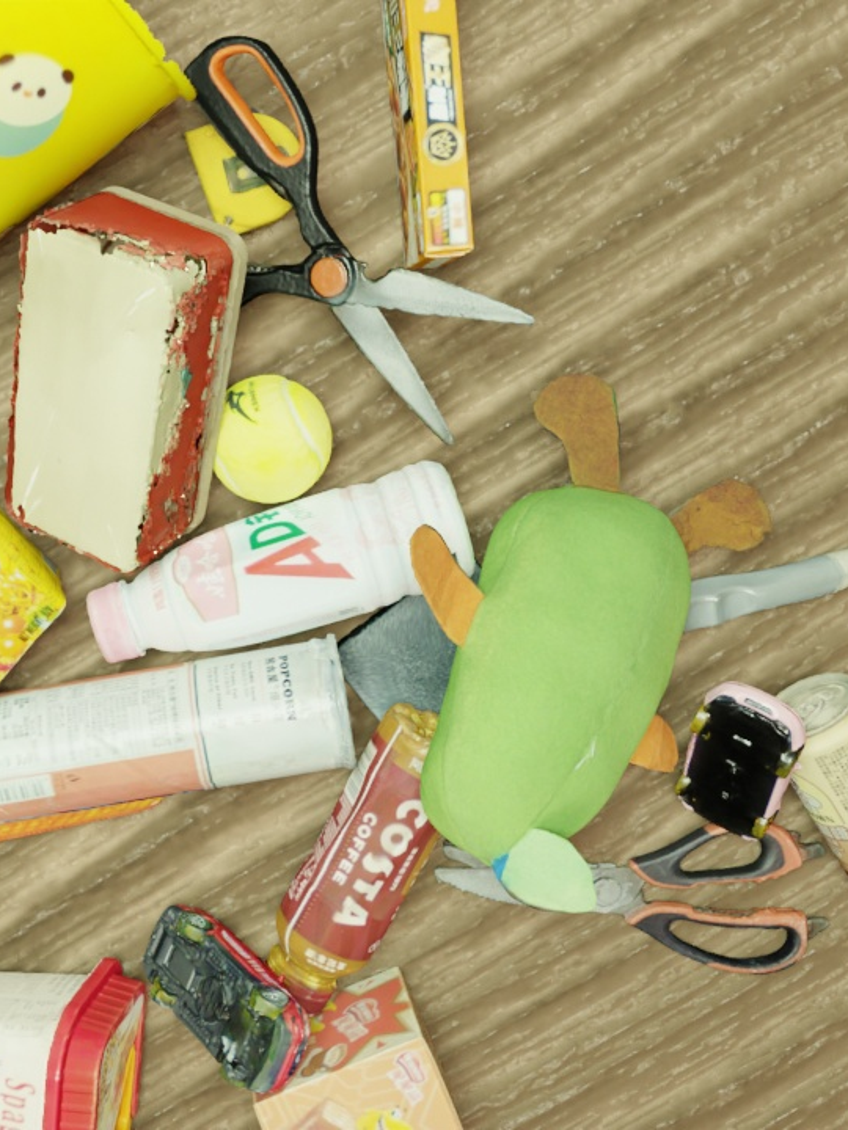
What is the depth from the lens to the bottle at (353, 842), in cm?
76.9
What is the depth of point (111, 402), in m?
0.64
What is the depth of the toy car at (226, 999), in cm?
75.4
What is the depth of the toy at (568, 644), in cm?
70.7
